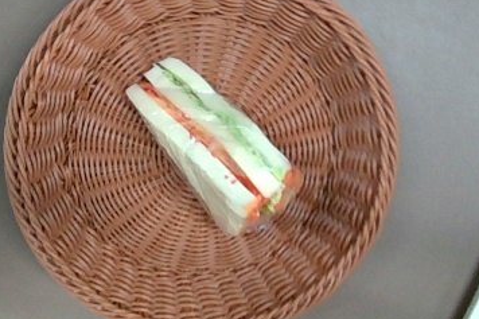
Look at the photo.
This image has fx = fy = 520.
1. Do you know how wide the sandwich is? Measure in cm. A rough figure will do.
About 6 cm.
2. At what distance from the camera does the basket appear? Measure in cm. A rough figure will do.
About 44 cm.
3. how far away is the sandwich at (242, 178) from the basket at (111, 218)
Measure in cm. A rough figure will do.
About 15 cm.
